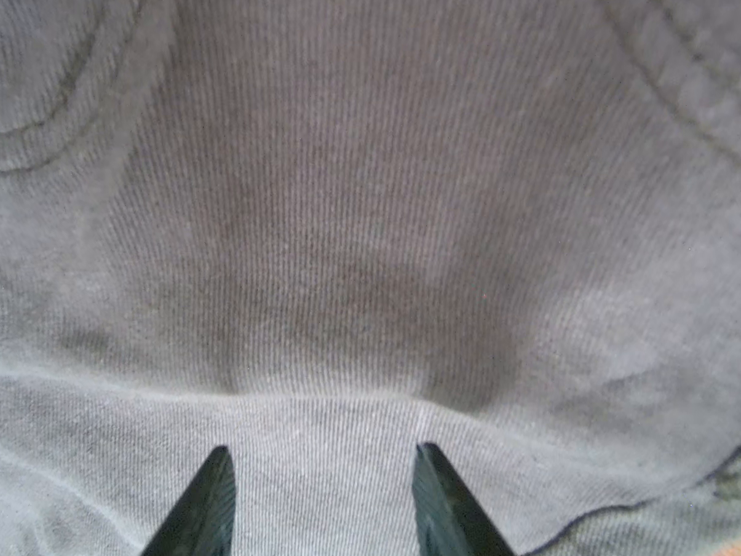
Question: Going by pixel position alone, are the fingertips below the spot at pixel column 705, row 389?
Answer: yes

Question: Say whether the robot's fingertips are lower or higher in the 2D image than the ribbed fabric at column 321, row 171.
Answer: lower

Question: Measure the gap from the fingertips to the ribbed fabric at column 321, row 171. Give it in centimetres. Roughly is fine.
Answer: 6 centimeters

